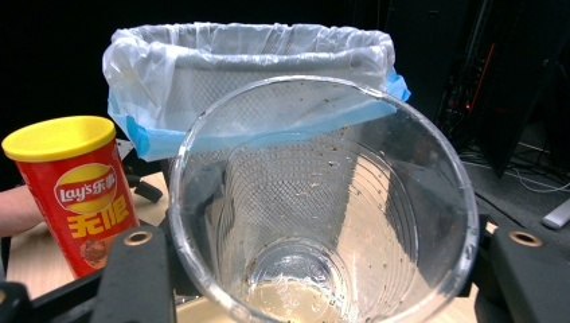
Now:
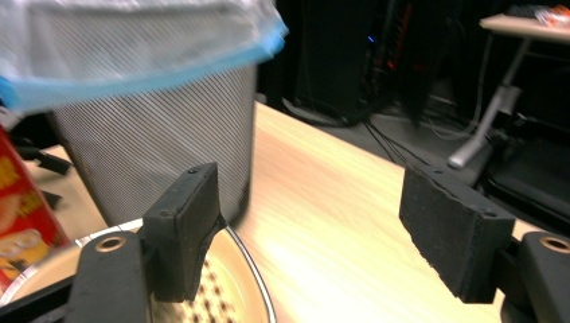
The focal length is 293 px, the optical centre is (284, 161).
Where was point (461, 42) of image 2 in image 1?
[558, 84]
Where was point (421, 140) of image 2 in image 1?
[504, 191]
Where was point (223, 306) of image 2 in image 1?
out of view
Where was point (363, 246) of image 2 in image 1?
out of view
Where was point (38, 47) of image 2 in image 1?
[176, 100]
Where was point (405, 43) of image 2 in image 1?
[486, 85]
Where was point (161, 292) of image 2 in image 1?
on the gripper
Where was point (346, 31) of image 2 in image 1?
[421, 72]
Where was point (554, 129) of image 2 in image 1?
out of view
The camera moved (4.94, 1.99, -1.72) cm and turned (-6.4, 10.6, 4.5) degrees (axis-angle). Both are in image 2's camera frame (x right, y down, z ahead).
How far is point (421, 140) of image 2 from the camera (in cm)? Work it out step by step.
Same point in image 1: (504, 191)
Lens distortion: small
Without the rotation = (504, 191) rotated by (6.4, -10.6, -4.5) degrees = (429, 143)
Shift in x = 429 - 421 = 8 px, too small to triangulate
Depth by eye ≈ 189.2 cm
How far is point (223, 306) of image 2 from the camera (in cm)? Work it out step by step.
Same point in image 1: out of view, so can't triangulate
Depth by eye ≈ 19.5 cm
